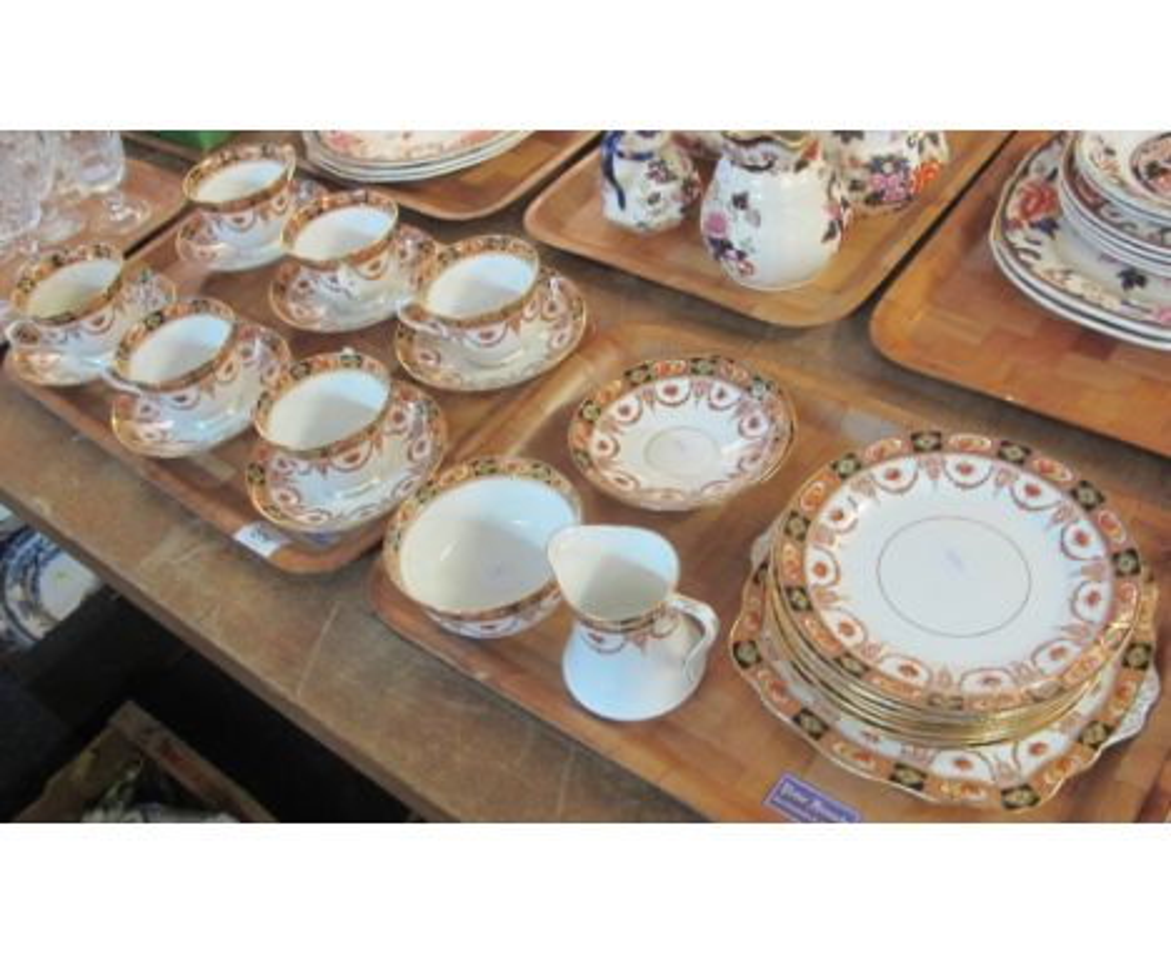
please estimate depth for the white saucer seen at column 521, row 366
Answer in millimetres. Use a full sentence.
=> The distance between the lens and the white saucer seen at column 521, row 366 is 1183 mm.
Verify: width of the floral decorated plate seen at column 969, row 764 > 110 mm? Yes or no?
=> yes
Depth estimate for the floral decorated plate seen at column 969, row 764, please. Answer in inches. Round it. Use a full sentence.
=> The camera is separated from the floral decorated plate seen at column 969, row 764 by 36 in.
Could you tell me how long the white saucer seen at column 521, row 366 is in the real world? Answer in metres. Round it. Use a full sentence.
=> The longest visible dimension of the white saucer seen at column 521, row 366 is 0.13 m.
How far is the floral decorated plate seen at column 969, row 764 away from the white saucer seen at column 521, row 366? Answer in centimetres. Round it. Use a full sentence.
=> The distance of the floral decorated plate seen at column 969, row 764 from the white saucer seen at column 521, row 366 is about 45 cm.
